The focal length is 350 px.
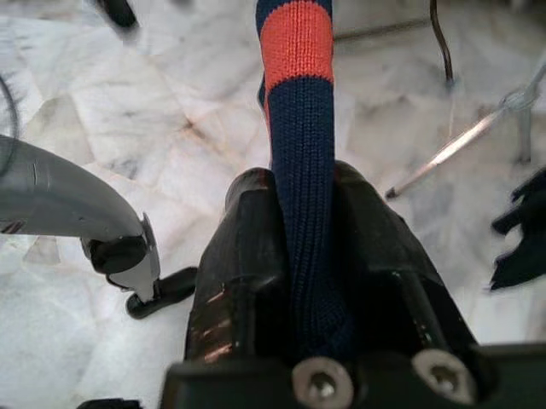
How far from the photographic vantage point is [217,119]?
1.07 m

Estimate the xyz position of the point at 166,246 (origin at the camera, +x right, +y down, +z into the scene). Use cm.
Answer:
(-27.0, 11.6, 84.6)

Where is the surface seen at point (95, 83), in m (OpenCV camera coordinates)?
(-0.584, -0.379, 1.094)

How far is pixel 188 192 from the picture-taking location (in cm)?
92.2

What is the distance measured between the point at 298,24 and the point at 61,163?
0.39 m

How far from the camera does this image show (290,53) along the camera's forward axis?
0.237 feet

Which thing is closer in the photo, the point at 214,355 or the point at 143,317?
the point at 214,355

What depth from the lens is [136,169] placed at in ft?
3.10

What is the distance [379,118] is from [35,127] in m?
1.03

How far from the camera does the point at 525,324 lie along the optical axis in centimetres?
78.1

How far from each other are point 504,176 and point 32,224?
1061mm

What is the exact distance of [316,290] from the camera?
0.06 metres

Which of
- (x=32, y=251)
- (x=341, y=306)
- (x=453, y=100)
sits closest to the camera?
(x=341, y=306)

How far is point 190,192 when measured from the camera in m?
0.92

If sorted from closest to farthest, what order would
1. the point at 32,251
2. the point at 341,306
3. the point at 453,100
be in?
the point at 341,306
the point at 32,251
the point at 453,100

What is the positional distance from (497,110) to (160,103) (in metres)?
0.91

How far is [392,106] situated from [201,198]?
0.65 meters

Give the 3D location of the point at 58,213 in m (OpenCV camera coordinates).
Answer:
(-0.241, 0.015, 0.375)

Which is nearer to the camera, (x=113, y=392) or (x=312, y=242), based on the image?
(x=312, y=242)

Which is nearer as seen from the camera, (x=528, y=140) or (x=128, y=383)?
(x=128, y=383)

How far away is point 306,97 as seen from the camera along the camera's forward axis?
0.226 ft

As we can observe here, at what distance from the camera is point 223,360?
63 mm

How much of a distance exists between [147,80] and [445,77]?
3.233 feet
